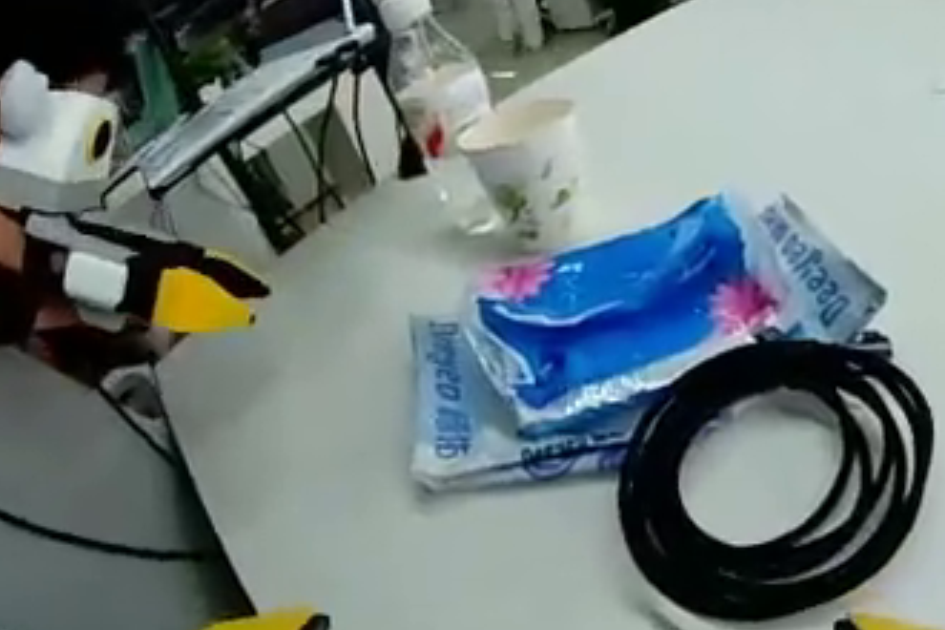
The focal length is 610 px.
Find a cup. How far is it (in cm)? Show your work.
Position in the image: (525, 153)
Endpoints: (490, 196), (582, 150)
Size in the image = √((582 - 490)² + (196 - 150)²) = 103 px
Actual size ≈ 6.0 cm
Depth = focal length × actual size / size in the image = 610 × 6.0 / 103 = 35.5 cm
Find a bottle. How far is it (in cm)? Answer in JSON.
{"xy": [436, 75], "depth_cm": 34.6}
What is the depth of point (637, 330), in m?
0.267
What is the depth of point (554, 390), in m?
0.251
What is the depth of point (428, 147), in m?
0.379
